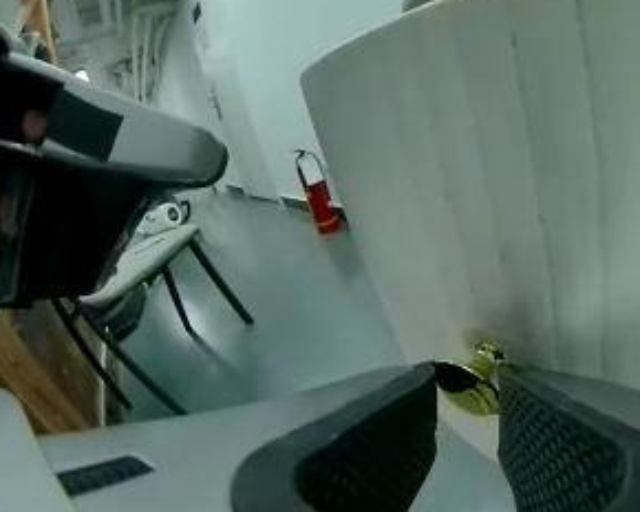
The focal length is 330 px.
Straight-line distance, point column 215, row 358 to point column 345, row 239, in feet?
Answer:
2.8 ft
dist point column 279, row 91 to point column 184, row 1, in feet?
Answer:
7.2 ft
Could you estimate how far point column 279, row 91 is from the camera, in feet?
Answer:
6.5 ft
